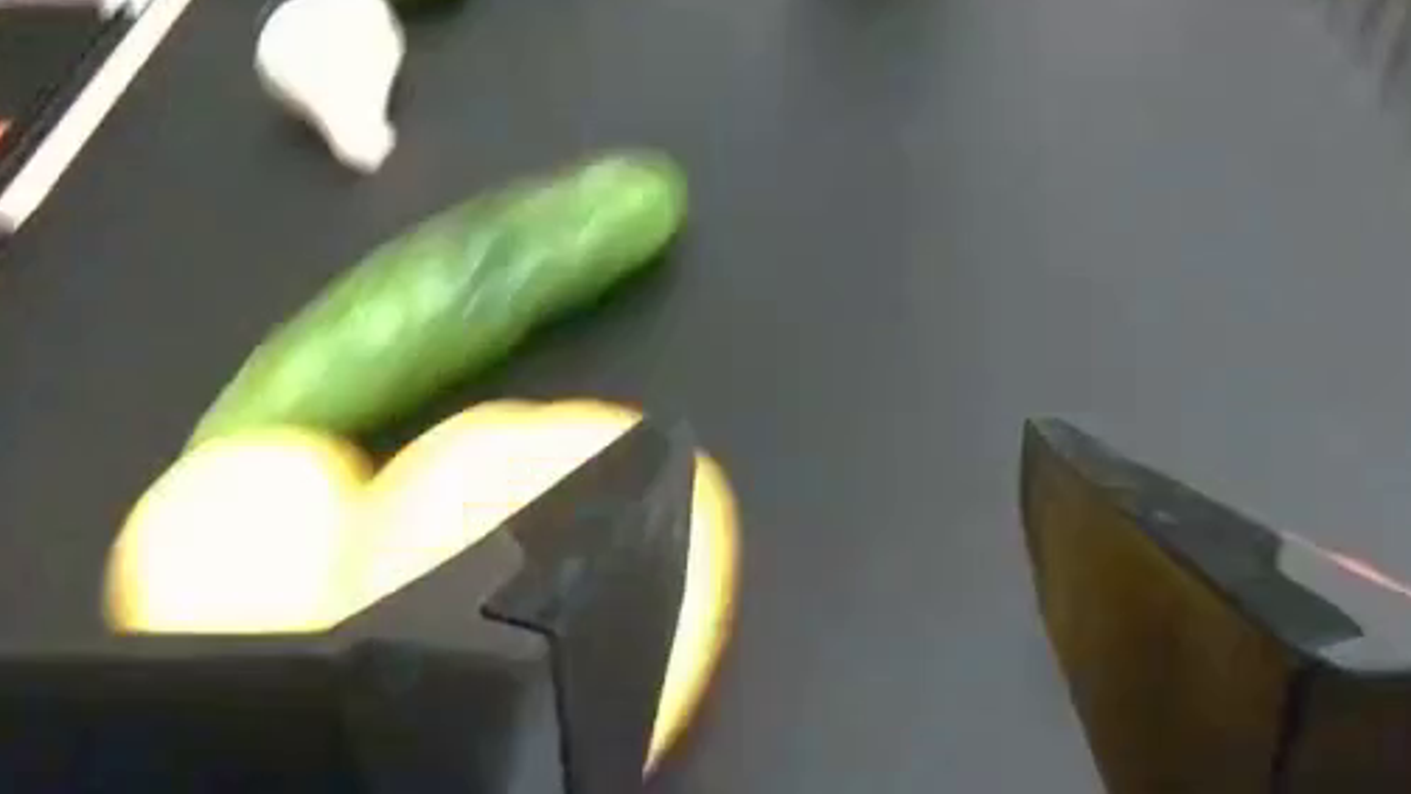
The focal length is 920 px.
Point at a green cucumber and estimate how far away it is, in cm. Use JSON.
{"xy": [525, 251], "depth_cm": 27.1}
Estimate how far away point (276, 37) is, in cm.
34.2
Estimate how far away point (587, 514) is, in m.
0.076
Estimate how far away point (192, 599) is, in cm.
19.3
